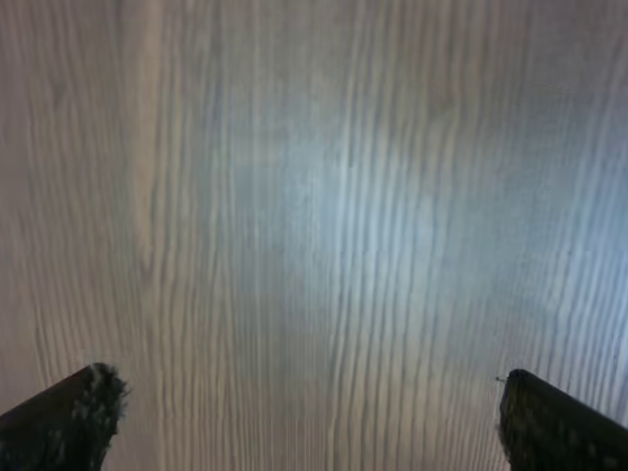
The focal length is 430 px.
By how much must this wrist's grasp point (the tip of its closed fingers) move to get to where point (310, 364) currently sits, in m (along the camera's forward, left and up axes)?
(0.257, 0.003, -0.072)

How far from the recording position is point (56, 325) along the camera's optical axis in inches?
15.34

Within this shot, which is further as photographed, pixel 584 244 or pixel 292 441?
pixel 292 441

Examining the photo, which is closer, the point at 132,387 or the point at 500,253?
the point at 500,253

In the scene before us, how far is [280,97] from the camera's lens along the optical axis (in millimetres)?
294

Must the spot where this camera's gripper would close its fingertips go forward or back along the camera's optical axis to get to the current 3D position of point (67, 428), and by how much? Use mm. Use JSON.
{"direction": "back", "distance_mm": 22}

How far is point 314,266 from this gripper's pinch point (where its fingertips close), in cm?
23.1

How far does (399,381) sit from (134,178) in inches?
10.44

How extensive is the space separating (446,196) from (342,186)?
7.3 centimetres

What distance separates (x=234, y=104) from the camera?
0.988ft

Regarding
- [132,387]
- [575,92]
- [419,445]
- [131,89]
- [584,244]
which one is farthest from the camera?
[132,387]

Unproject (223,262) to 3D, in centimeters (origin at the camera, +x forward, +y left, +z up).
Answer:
(33.9, 7.2, -2.1)

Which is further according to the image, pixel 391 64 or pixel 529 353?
pixel 529 353

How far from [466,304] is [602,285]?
0.092 meters

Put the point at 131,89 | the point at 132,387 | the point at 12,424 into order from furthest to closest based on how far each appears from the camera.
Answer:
1. the point at 132,387
2. the point at 131,89
3. the point at 12,424

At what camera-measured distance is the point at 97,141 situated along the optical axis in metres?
0.329

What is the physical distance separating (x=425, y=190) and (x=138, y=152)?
217 mm

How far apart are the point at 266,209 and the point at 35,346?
272 millimetres

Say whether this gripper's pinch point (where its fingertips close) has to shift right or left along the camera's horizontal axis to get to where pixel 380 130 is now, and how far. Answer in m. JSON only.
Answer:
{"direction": "right", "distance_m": 0.045}

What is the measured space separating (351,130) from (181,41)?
13.4 cm

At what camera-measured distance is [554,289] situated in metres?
0.298

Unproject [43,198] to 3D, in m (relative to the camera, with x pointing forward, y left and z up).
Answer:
(0.353, 0.225, 0.031)

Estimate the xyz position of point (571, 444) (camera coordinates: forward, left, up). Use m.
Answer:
(0.070, -0.043, -0.035)

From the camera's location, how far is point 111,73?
31.1 cm

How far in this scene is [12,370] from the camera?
1.366ft

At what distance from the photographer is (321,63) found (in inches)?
11.14

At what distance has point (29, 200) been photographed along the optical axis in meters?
0.356
